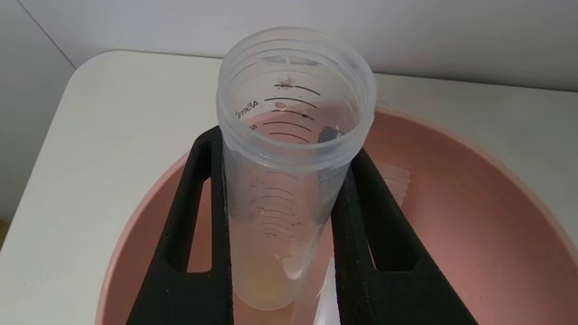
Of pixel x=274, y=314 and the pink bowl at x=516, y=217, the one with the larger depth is pixel x=274, y=314.
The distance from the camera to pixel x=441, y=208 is 17.4 cm.
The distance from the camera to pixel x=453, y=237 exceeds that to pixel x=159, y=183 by 2.8 cm.
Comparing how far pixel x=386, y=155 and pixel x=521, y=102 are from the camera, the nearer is pixel x=386, y=155.
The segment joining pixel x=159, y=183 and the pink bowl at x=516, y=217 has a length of 11.9 cm.
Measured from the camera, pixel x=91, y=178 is 23.2 cm away.
